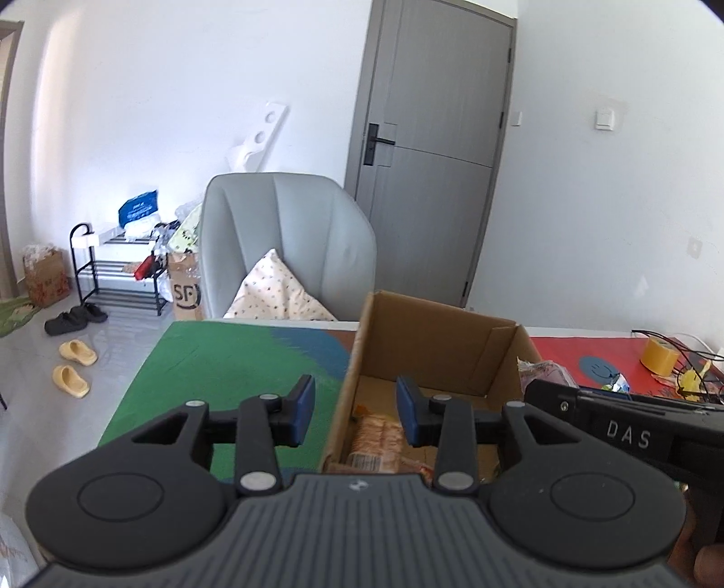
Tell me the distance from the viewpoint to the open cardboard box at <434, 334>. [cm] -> 30.7
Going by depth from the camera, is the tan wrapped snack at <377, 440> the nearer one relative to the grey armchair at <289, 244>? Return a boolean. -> true
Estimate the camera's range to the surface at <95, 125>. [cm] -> 126.7
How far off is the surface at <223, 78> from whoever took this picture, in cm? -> 131.3
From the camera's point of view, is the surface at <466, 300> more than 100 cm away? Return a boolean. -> true
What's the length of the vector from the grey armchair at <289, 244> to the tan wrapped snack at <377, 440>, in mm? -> 639
